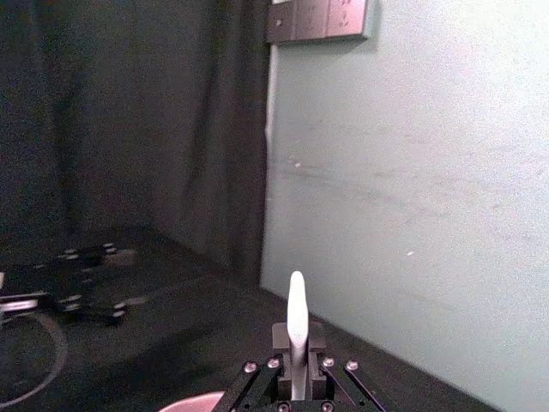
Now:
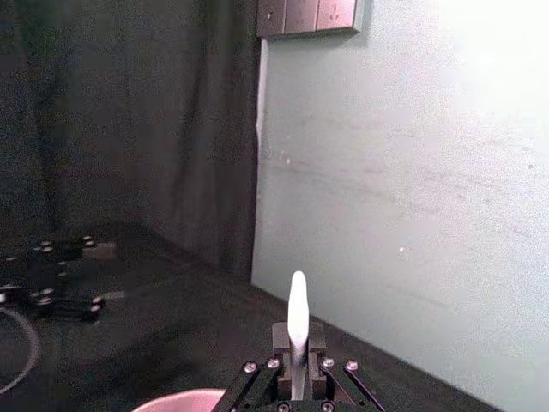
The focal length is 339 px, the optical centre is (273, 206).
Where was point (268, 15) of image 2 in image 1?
[278, 22]
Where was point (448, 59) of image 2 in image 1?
[457, 66]
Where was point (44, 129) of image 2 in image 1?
[61, 135]
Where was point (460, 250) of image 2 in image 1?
[468, 254]
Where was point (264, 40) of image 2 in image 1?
[274, 46]
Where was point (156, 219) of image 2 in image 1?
[168, 221]
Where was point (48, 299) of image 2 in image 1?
[74, 306]
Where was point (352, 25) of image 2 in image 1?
[361, 32]
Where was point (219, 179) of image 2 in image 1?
[229, 183]
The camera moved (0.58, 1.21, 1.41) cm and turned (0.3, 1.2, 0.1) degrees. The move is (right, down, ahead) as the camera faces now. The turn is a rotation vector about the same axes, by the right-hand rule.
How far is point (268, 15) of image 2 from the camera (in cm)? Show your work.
Same point in image 1: (278, 22)
Lens distortion: small
Corrected for the turn = (278, 22) rotated by (-0.3, -1.2, -0.1) degrees = (271, 24)
Disparity in y = 24 − 15 = 9 px, too small to triangulate
Estimated depth ≈ 80.0 cm
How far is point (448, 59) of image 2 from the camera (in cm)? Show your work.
Same point in image 1: (457, 66)
Lens distortion: small
Corrected for the turn = (457, 66) rotated by (-0.3, -1.2, -0.1) degrees = (447, 69)
Disparity in y = 69 − 59 = 10 px
Pixels from centre = 69 − 206 = -137 px
Depth = (focal length × move down − pixels from centre × move ahead) ÷ disparity = (339 × 1.21 − (-137) × 1.41) ÷ 10 = (410.19 − (-193.17)) ÷ 10 = 603.36 ÷ 10 = 60.3 cm
